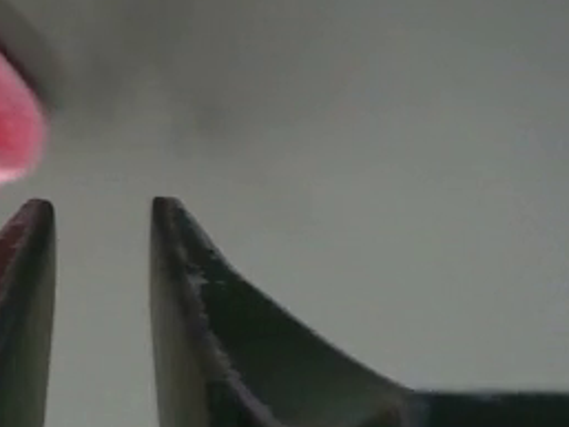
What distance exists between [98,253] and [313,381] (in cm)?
11.2

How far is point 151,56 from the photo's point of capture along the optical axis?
149 mm

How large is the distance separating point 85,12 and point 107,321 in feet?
0.263

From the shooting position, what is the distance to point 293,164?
0.164 metres

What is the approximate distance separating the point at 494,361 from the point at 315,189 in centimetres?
6.1

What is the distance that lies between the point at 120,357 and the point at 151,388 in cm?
1.3

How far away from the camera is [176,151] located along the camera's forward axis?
163mm

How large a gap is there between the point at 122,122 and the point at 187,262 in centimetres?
5.4

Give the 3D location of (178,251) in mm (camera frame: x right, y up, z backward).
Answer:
(-14, -5, -117)

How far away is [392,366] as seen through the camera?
7.98 inches

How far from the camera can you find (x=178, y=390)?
10.5 centimetres

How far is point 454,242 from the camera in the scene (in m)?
0.177

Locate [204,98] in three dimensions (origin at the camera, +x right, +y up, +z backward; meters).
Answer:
(-0.014, 0.020, -0.154)

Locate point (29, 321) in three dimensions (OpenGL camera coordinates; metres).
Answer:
(-0.032, -0.014, -0.110)

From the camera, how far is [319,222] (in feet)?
0.572

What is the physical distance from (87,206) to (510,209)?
8.0 cm

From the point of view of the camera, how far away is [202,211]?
17.3cm

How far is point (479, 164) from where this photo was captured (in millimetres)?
163
